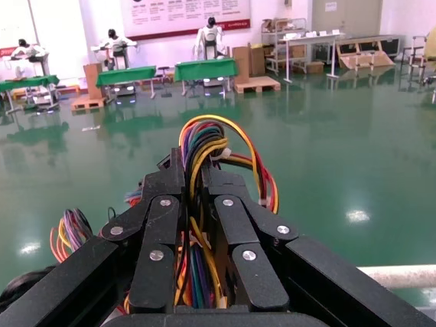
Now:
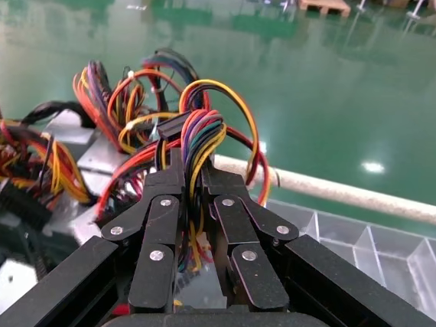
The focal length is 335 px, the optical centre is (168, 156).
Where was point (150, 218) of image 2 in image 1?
on the gripper
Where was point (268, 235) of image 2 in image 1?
on the gripper
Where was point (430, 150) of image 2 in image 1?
[404, 185]
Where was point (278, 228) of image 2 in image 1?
on the gripper
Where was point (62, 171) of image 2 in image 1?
out of view
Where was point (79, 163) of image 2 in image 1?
out of view
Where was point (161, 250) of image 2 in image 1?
on the gripper
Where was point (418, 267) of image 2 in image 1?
out of view
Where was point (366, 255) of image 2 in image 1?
out of view
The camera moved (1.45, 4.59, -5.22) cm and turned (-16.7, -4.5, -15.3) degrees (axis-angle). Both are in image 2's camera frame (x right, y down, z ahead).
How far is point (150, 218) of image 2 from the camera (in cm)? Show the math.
In image 1: it moves with the camera, so can't triangulate
Depth: about 10.6 cm
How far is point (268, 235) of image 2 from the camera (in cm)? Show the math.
In image 1: it moves with the camera, so can't triangulate
Depth: about 9.9 cm
